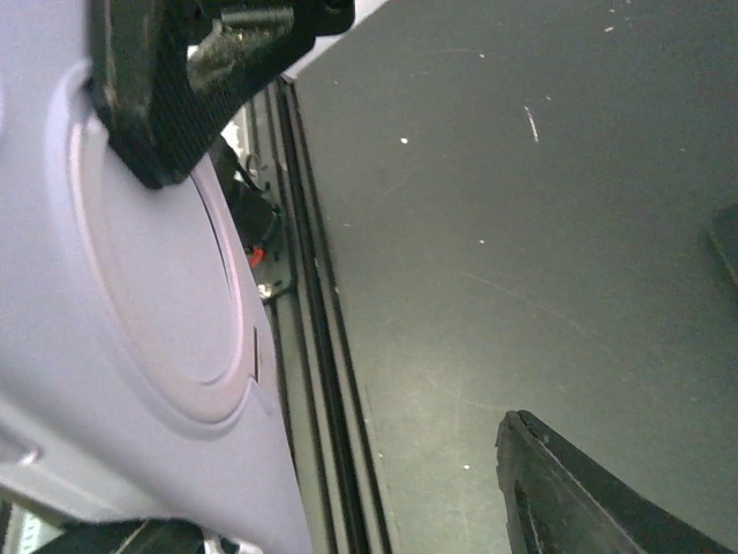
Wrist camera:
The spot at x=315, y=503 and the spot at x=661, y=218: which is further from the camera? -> the spot at x=315, y=503
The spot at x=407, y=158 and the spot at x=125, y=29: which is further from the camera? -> the spot at x=407, y=158
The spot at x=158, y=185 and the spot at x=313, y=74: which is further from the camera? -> the spot at x=313, y=74
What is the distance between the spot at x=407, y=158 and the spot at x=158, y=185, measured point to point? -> 0.41 metres
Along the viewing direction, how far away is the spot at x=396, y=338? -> 0.38 metres
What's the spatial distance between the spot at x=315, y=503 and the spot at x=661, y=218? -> 0.34 metres
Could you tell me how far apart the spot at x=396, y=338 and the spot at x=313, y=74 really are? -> 0.42 metres
